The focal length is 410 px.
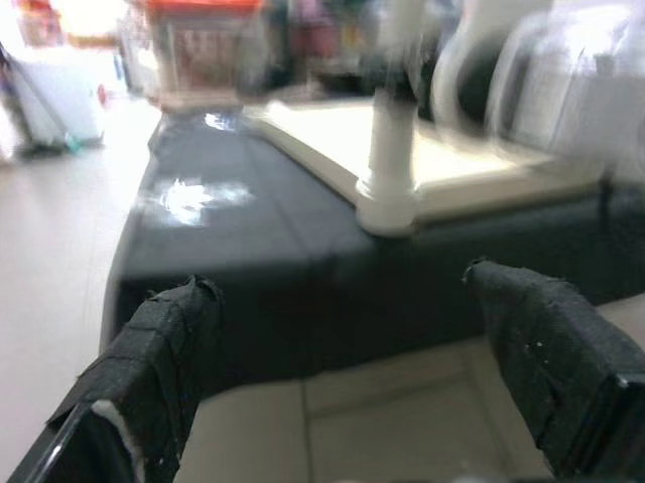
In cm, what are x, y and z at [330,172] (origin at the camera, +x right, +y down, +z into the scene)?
(0.0, -8.1, 50.3)

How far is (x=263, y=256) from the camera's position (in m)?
0.354

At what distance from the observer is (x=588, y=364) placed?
0.065 m

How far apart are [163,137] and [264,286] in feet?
1.863

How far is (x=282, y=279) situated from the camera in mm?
323

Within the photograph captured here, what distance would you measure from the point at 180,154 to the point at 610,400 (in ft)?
2.233

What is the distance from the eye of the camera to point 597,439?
0.063 meters

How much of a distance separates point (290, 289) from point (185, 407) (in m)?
0.234

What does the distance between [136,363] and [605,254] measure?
415mm

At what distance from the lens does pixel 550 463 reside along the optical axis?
0.071 m

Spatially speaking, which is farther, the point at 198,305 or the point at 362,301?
the point at 362,301

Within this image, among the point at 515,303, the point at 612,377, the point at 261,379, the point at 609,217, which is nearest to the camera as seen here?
the point at 612,377

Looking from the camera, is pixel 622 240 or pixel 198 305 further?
pixel 622 240

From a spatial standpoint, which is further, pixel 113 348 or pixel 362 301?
pixel 362 301

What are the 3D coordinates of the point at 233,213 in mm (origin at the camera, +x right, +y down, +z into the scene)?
(-102, -26, 434)

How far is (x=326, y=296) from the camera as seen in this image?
1.029 ft

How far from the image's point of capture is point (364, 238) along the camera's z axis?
37.3 cm

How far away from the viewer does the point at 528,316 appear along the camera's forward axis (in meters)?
0.080

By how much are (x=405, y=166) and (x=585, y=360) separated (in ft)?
1.007

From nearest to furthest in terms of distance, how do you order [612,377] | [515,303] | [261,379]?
[612,377] < [515,303] < [261,379]

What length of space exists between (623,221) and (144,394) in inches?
17.89

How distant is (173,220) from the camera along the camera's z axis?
422 millimetres

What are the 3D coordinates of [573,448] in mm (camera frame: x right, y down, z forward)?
(39, 34, 66)
